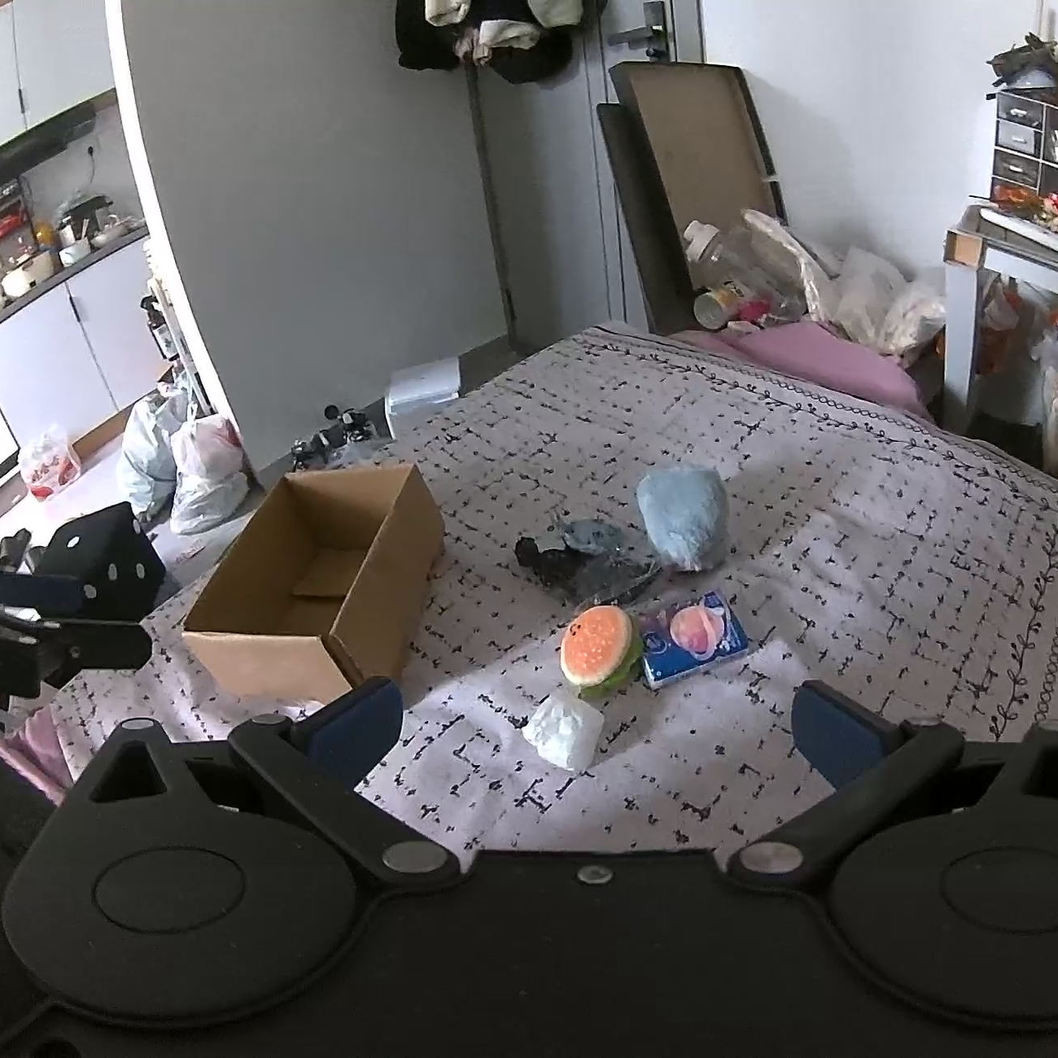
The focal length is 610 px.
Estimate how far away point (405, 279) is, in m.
1.55
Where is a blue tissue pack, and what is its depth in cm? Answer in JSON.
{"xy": [694, 640], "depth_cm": 41.0}
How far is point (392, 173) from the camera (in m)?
1.36
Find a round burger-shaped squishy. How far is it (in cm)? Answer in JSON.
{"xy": [597, 646], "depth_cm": 40.0}
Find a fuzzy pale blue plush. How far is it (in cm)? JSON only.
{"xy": [683, 521], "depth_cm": 46.4}
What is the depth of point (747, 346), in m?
0.81
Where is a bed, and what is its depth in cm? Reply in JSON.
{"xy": [862, 505], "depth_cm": 52.7}
